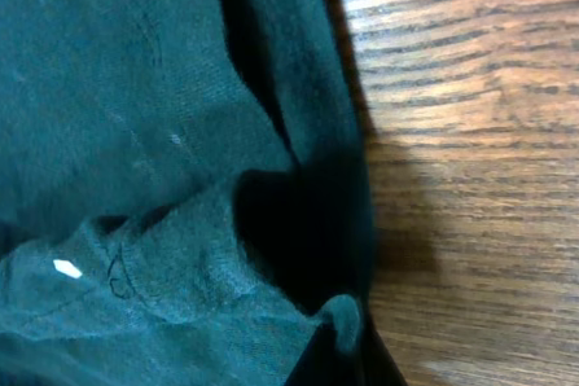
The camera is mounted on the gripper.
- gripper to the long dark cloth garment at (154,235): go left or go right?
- Left
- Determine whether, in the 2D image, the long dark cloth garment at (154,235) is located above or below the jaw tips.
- Above
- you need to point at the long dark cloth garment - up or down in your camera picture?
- Up
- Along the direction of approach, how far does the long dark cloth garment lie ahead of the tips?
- 1.0 centimetres
